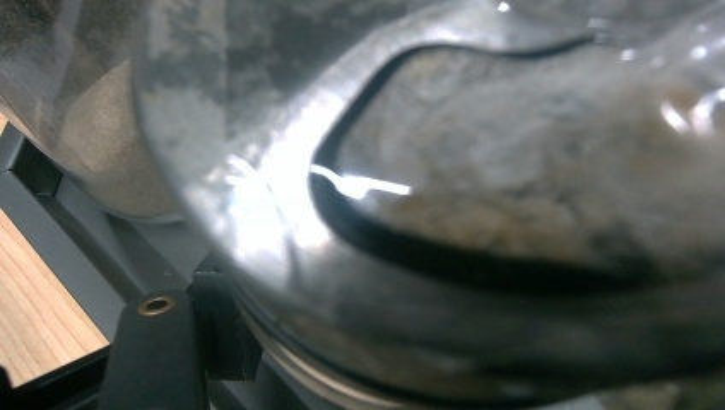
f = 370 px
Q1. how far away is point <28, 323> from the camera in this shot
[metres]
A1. around 0.232 m

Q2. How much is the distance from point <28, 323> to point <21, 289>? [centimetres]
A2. around 2.6 cm

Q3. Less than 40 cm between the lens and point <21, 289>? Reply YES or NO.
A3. YES

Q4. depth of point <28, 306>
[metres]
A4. around 0.237 m

